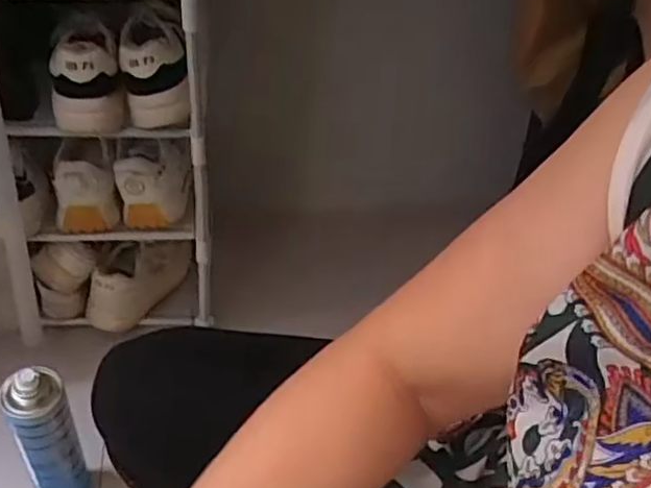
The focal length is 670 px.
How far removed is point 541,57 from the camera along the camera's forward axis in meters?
0.890

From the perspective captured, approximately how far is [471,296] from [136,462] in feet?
1.057

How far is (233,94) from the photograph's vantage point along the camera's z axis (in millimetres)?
1073

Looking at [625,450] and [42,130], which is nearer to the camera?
[625,450]

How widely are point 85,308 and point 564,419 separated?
847 millimetres

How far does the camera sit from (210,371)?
50.9 cm

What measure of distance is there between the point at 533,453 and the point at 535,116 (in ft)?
2.529

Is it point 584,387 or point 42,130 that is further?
point 42,130

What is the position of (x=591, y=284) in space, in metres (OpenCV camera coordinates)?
(0.085, 0.013, 0.220)

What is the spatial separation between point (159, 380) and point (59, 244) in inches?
17.55

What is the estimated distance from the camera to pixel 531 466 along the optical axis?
0.252 metres

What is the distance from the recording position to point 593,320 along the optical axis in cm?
22.2

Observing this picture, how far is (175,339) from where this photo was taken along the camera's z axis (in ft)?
1.654

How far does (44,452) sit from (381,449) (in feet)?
1.628

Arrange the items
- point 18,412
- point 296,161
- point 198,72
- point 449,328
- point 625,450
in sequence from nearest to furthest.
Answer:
point 625,450 → point 449,328 → point 18,412 → point 198,72 → point 296,161

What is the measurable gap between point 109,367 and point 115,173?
1.309ft

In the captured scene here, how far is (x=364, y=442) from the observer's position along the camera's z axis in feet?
1.102

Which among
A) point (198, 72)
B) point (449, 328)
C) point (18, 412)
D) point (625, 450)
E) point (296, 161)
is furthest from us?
point (296, 161)

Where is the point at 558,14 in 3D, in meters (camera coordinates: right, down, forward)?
(0.282, -0.279, 0.838)

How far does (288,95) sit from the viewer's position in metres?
1.090

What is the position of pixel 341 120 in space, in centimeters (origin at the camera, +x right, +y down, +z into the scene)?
(2.6, -21.6, 118.5)

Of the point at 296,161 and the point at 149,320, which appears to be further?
the point at 296,161

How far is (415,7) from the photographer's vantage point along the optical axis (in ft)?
3.092
